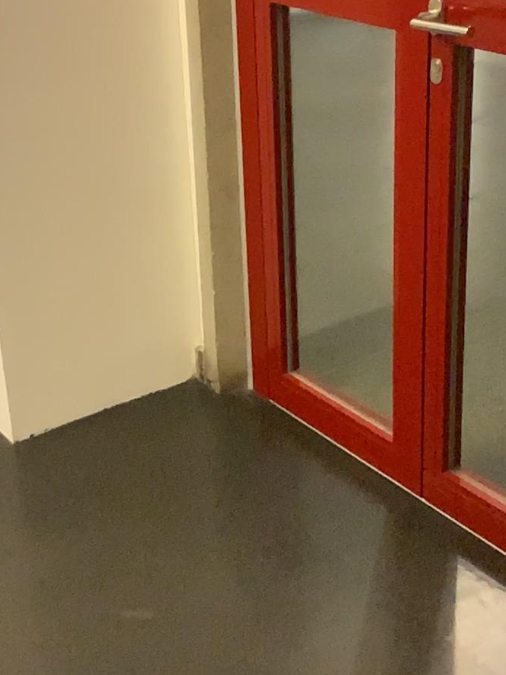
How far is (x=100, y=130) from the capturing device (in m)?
2.77

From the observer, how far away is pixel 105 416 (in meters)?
3.03

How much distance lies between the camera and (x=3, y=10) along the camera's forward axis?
2516 millimetres

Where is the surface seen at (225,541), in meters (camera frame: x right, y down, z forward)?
(-0.06, 0.42, 2.54)

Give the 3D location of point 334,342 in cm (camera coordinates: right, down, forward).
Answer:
(22, 1, 336)

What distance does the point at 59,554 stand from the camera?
253 cm

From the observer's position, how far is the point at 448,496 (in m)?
2.52

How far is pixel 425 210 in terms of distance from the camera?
2.32 m

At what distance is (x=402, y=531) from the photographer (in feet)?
8.38

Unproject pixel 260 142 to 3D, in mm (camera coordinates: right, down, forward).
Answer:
(16, -445, 2748)

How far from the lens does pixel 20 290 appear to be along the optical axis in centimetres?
277

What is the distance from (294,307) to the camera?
341 centimetres
